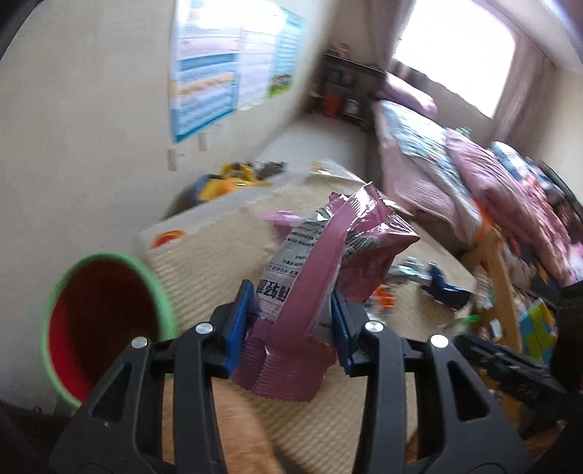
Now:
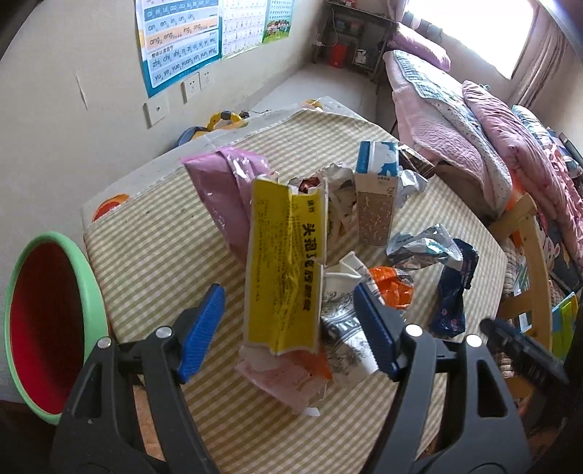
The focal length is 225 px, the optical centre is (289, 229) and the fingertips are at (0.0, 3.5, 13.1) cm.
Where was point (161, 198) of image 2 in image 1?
[212, 237]
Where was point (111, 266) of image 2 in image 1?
[175, 285]
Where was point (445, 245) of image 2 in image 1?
[417, 270]
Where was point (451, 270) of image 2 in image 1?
[423, 287]
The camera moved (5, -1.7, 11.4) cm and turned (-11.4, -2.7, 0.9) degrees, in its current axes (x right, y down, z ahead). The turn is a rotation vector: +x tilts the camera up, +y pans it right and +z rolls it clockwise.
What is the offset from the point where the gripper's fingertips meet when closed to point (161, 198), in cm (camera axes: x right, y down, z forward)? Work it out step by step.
In image 1: (212, 237)
Lens distortion: too large to triangulate
Depth ≈ 24.6 cm
Right of the camera ≈ -16.0 cm
Down from the camera ≈ -3.8 cm
Offset = (right, down, depth) − fingertips = (-16.0, -3.8, 24.6) − (0.0, 3.5, 13.1) = (-16.0, -7.3, 11.5) cm
Is that point where the fingertips would close? no
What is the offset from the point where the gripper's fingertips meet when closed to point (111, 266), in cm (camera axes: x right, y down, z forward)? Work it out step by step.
In image 1: (175, 285)
Lens distortion: too large to triangulate
Depth ≈ 19.1 cm
Right of the camera ≈ -20.1 cm
Down from the camera ≈ 4.3 cm
Offset = (right, down, depth) − fingertips = (-20.1, 4.3, 19.1) − (0.0, 3.5, 13.1) = (-20.1, 0.8, 6.0) cm
Is that point where the fingertips would close? no
